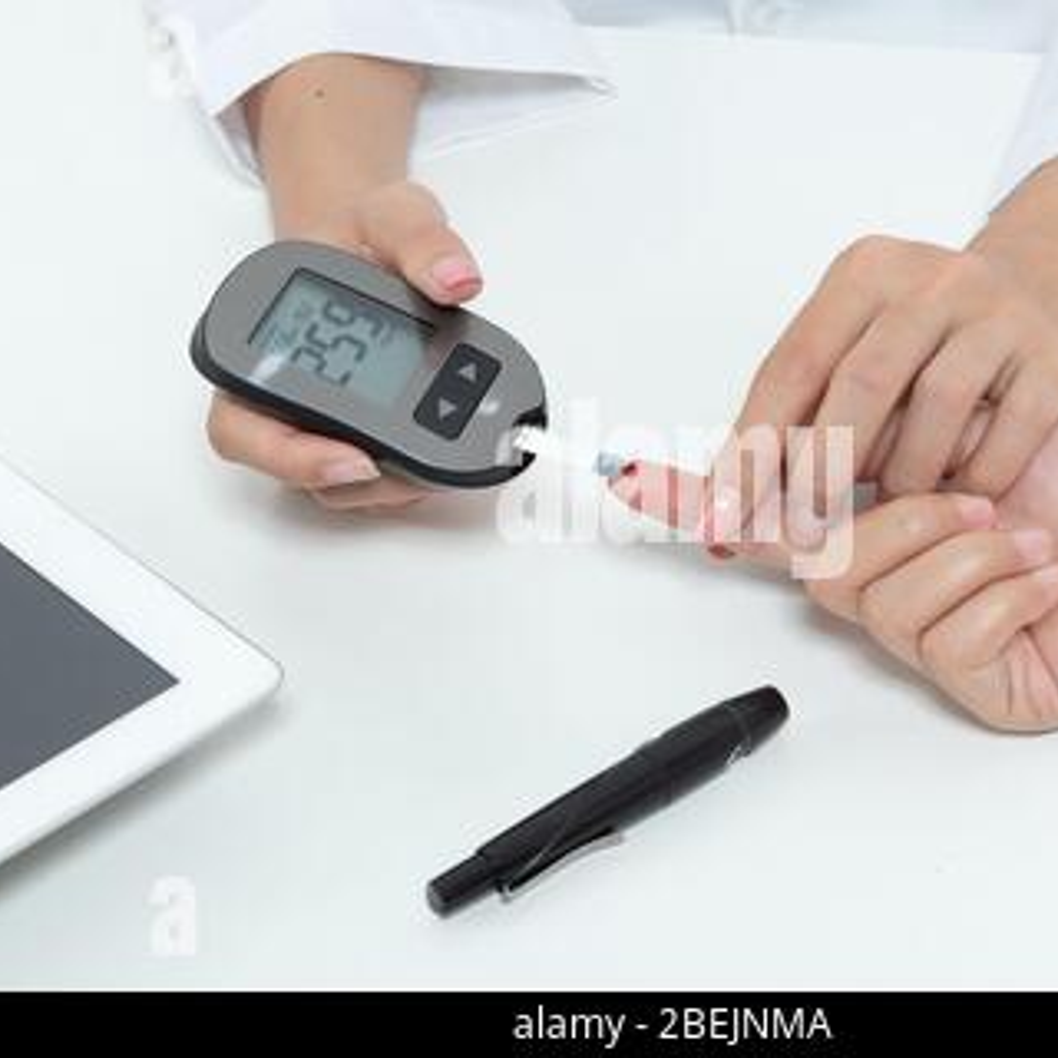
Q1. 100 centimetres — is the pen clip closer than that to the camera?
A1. yes

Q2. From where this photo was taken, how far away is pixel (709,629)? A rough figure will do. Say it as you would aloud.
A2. eighty-one centimetres

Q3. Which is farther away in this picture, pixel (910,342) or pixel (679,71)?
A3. pixel (679,71)

